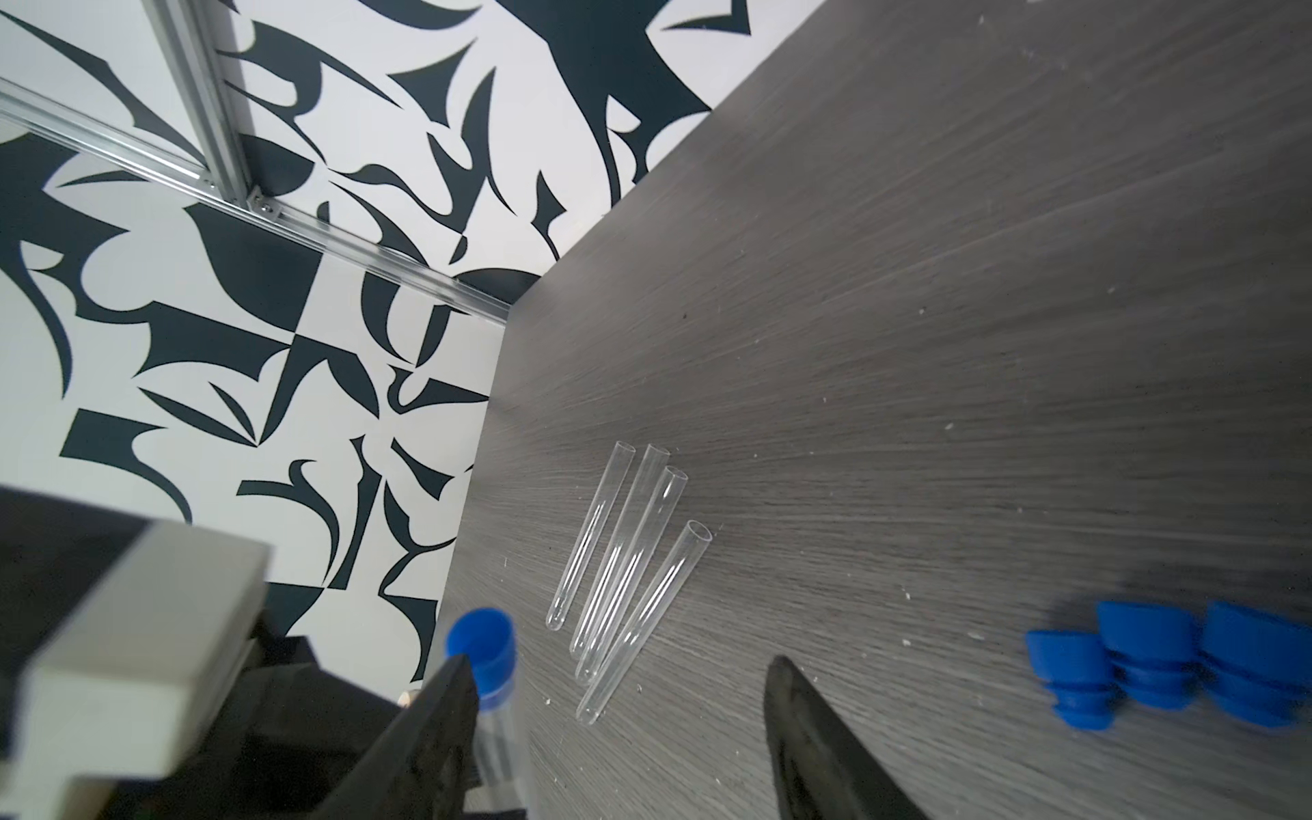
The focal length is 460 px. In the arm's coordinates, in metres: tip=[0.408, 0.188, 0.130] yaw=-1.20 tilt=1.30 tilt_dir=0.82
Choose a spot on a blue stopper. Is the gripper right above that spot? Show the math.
Blue stopper: at (1150, 633)
Spot straight below the gripper: (939, 701)
Offset right in the image ≈ 0.059 m
Offset up in the image ≈ 0.010 m
Image right, in the arm's axes = (cos(yaw), sin(yaw)) = (cos(-1.20), sin(-1.20)) = (0.362, -0.932)
Image up, in the arm's axes = (-sin(yaw), cos(yaw)) = (0.932, 0.362)
Move = offset right × image right + offset up × image up = 0.059 × (0.362, -0.932) + 0.010 × (0.932, 0.362) = (0.031, -0.051) m
Target = tip + move = (0.408, 0.188) + (0.031, -0.051) = (0.439, 0.137) m
Length of the move = √(0.031² + (-0.051)²) = 0.060 m
Lined up (within 0.02 m)? 0.060 ≥ 0.02, so no
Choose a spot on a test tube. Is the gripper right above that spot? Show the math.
Test tube: at (635, 559)
Spot straight below the gripper: (939, 701)
Offset right in the image ≈ -0.160 m
Offset up in the image ≈ 0.082 m
Image right, in the arm's axes = (cos(yaw), sin(yaw)) = (cos(-1.20), sin(-1.20)) = (0.362, -0.932)
Image up, in the arm's axes = (-sin(yaw), cos(yaw)) = (0.932, 0.362)
Move = offset right × image right + offset up × image up = -0.160 × (0.362, -0.932) + 0.082 × (0.932, 0.362) = (0.019, 0.179) m
Target = tip + move = (0.408, 0.188) + (0.019, 0.179) = (0.427, 0.367) m
Length of the move = √(0.019² + 0.179²) = 0.180 m
Lined up (within 0.02 m)? 0.180 ≥ 0.02, so no
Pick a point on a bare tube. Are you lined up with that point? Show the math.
Bare tube: at (622, 456)
Spot straight below the gripper: (939, 701)
Offset right in the image ≈ -0.176 m
Offset up in the image ≈ 0.159 m
Image right, in the arm's axes = (cos(yaw), sin(yaw)) = (cos(-1.20), sin(-1.20)) = (0.362, -0.932)
Image up, in the arm's axes = (-sin(yaw), cos(yaw)) = (0.932, 0.362)
Move = offset right × image right + offset up × image up = -0.176 × (0.362, -0.932) + 0.159 × (0.932, 0.362) = (0.084, 0.222) m
Target = tip + move = (0.408, 0.188) + (0.084, 0.222) = (0.492, 0.410) m
Length of the move = √(0.084² + 0.222²) = 0.237 m
Lined up (within 0.02 m)? 0.237 ≥ 0.02, so no
